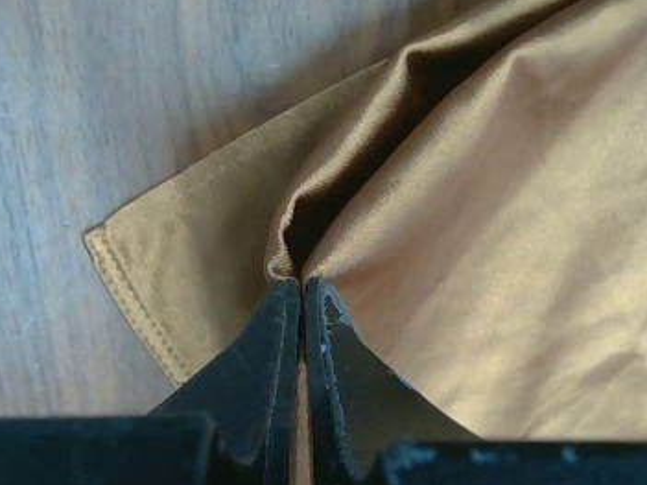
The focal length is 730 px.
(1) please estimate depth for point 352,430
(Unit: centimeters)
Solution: Its depth is about 7.6cm.
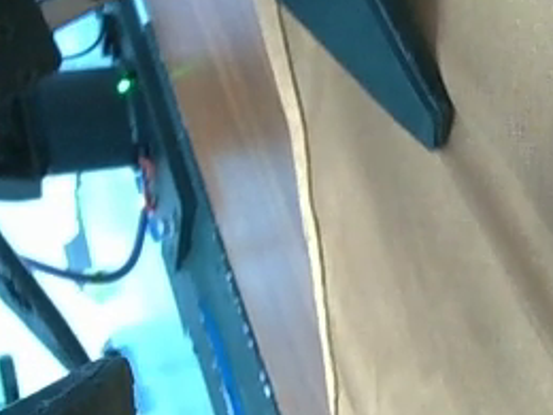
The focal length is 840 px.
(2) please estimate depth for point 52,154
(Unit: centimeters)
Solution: Its depth is about 50.3cm.
